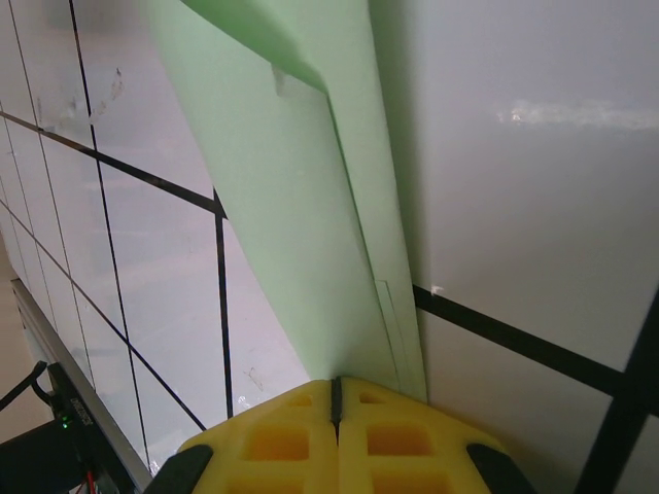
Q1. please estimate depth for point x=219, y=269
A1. around 0.124 metres

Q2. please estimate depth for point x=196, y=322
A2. around 0.147 metres

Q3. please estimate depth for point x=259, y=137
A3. around 0.082 metres

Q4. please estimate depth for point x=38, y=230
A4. around 0.320 metres

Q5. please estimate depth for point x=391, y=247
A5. around 0.071 metres

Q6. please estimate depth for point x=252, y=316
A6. around 0.117 metres

